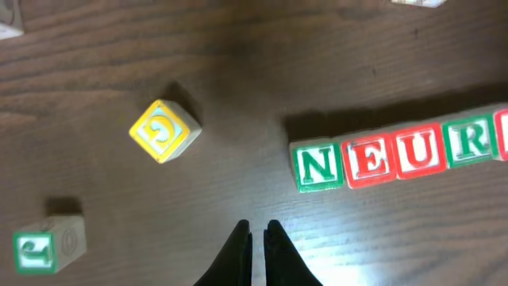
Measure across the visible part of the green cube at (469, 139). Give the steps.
Physical span ≈ 2.7 cm
Opposite edges: (466, 118), (474, 163)
Span in the image = √((474 - 466)² + (163 - 118)²) = 46 px
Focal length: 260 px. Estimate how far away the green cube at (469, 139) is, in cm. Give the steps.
Depth = focal length · physical span / span in the image = 260 · 2.7 / 46 = 15.3 cm
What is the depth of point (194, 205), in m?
0.199
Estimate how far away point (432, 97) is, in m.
0.180
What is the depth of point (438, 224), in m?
0.188
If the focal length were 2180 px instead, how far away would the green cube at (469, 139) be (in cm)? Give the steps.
Depth = focal length · physical span / span in the image = 2180 · 2.7 / 46 = 128.0 cm
